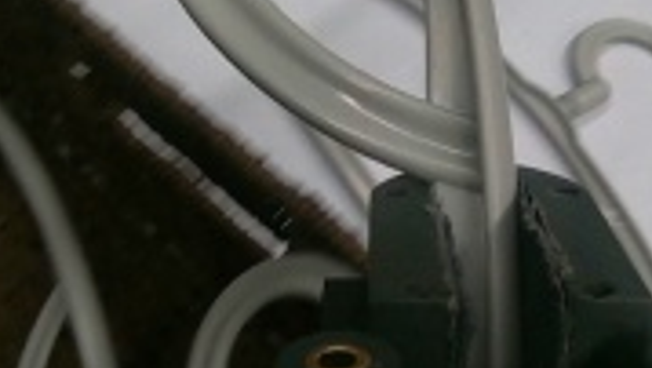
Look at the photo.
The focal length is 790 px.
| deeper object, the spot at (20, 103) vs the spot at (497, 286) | The spot at (20, 103) |
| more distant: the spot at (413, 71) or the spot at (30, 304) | The spot at (413, 71) |
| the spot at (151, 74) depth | 9 in |
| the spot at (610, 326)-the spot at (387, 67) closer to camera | The spot at (610, 326) |
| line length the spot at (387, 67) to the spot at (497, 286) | 12 in |
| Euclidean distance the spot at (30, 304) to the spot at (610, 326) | 11 in |
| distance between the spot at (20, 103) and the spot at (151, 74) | 5 in |
